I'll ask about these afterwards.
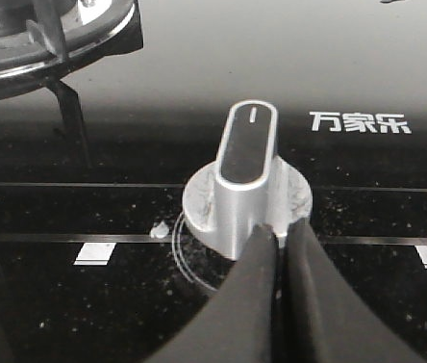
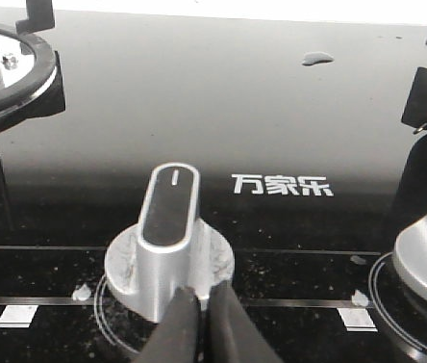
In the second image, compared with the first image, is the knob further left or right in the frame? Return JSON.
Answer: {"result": "left"}
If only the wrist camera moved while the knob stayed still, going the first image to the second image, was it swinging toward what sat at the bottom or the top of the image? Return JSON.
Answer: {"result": "the top"}
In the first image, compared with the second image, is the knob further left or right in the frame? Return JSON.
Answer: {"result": "right"}
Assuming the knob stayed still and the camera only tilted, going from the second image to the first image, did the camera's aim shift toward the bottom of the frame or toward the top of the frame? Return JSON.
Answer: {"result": "toward the bottom of the frame"}
